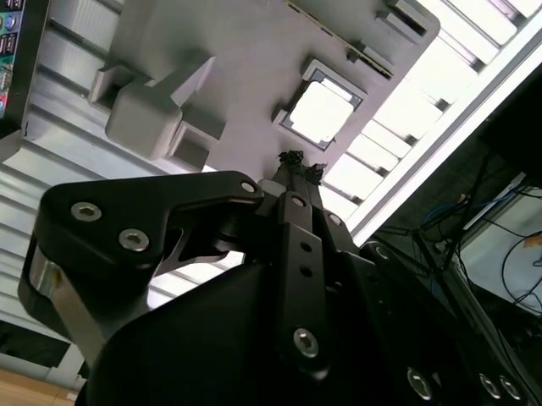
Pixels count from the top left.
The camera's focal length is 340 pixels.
Input: From the camera, how far is the cpu at x=321, y=112?
A: 18.7 cm B: 28.1 cm
Output: B: 28.1 cm
Input: I'm trying to figure out if pixel x=99, y=102 or pixel x=485, y=254 is closer to the camera. Which?
A: pixel x=485, y=254 B: pixel x=99, y=102
Output: B: pixel x=99, y=102
Input: Say the depth of pixel x=307, y=35.
A: 26.3 cm B: 218.2 cm C: 53.2 cm D: 107.8 cm
Output: A: 26.3 cm
Input: Need depth of pixel x=327, y=73 from the camera.
A: 47.3 cm B: 15.1 cm C: 8.5 cm D: 26.7 cm
Output: D: 26.7 cm
Input: Out of pixel x=524, y=164 and pixel x=249, y=293, which is closer in?
A: pixel x=249, y=293 B: pixel x=524, y=164
Output: A: pixel x=249, y=293
Input: Camera distance of pixel x=227, y=364?
A: 12.2 cm B: 3.0 cm C: 6.0 cm D: 24.7 cm
Output: C: 6.0 cm
Input: How far are the cpu at x=321, y=112 and pixel x=99, y=102 from each other?
A: 17.6 cm B: 4.8 cm C: 2.5 cm D: 9.2 cm
Output: A: 17.6 cm
